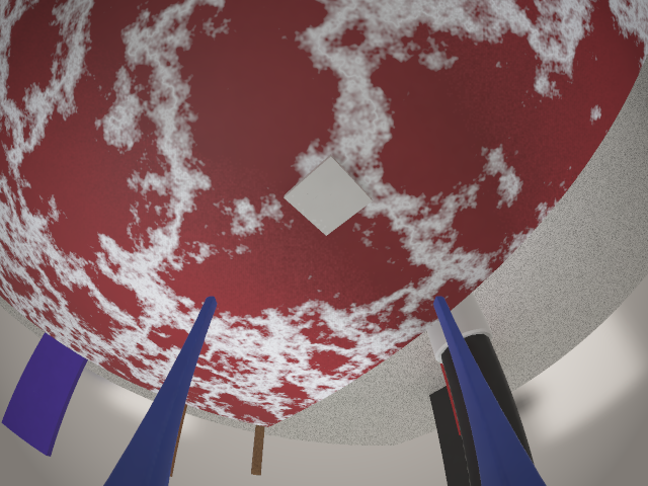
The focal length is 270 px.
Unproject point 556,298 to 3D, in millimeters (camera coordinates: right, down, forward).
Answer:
(2034, 483, 1691)

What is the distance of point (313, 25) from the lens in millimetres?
131

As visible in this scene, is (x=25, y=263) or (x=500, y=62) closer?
(x=500, y=62)

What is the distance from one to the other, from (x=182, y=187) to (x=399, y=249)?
7.74 inches

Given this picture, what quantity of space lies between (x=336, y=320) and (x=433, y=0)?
314 mm

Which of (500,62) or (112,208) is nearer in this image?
(500,62)

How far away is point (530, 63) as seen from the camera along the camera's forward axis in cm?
13.2

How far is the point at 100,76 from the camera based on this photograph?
0.13 metres

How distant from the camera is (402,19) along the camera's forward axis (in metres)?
0.13

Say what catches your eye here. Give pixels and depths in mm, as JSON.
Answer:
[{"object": "tile", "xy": [328, 195], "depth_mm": 200}]

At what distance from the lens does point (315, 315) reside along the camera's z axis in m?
0.29

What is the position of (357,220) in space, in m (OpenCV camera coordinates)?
(0.028, -0.019, 0.219)

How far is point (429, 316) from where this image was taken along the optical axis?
11.78 inches

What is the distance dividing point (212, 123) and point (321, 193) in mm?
98

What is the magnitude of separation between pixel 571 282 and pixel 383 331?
95.73 inches

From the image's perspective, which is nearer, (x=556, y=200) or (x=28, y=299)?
(x=556, y=200)

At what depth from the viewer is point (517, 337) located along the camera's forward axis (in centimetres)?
200.1

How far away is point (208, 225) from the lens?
0.719 feet
